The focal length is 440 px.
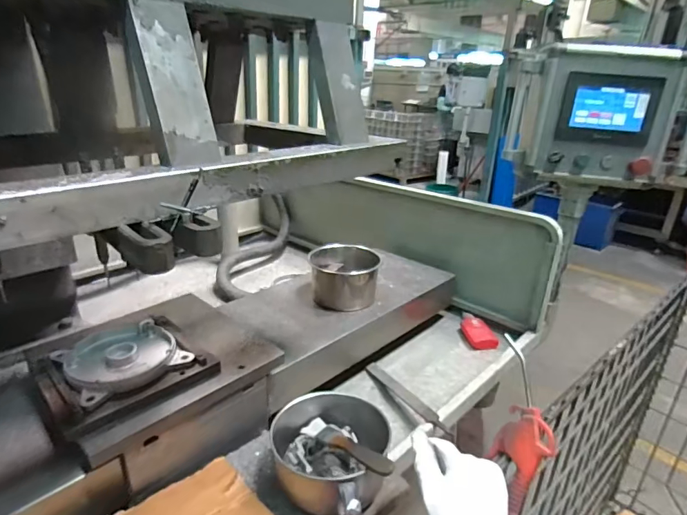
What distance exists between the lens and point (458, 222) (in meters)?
1.086

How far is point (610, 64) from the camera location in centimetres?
99.6

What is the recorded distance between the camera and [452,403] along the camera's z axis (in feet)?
2.465

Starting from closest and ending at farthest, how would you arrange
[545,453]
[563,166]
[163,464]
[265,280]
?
[545,453]
[163,464]
[563,166]
[265,280]

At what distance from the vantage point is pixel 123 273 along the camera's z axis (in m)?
1.293

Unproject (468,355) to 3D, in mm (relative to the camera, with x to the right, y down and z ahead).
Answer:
(273, 216, 972)

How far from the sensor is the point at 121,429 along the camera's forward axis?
0.516 meters

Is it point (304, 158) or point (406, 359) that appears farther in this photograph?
point (406, 359)

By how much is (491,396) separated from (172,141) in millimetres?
720

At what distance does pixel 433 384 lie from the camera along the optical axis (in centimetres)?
89.0

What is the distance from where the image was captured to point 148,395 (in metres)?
0.556

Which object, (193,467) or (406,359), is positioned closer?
(193,467)

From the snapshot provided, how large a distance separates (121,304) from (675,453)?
1.550 meters

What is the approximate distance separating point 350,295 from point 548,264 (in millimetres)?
415

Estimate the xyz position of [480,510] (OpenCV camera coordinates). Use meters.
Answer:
(0.134, 0.249, 0.436)

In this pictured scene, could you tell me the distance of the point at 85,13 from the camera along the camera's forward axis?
43.2 centimetres

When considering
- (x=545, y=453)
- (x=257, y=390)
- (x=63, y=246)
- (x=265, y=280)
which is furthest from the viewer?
(x=265, y=280)

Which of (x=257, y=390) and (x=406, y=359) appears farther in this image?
(x=406, y=359)

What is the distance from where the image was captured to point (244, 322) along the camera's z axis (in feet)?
2.730

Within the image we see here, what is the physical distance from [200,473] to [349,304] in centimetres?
43.0

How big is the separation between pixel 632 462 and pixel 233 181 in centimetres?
143.9

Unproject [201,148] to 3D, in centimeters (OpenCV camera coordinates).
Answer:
(-14.5, -11.1, 43.9)

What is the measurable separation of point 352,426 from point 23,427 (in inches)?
17.44
